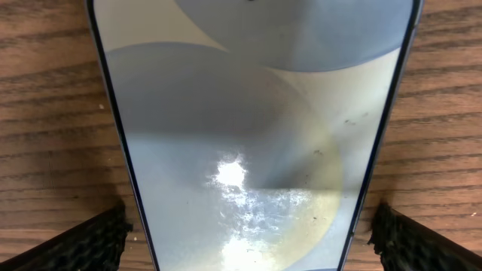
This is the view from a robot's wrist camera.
How close are the fingertips to the phone, distance-wise? A rough figure will do.
6 cm
